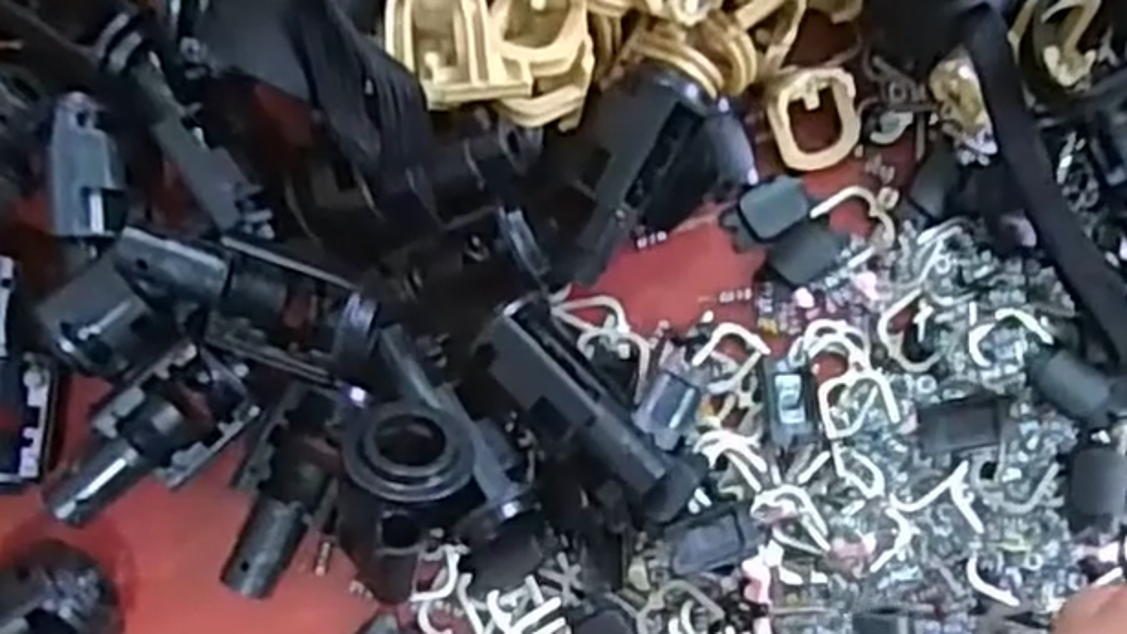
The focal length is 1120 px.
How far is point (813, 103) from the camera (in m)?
0.279
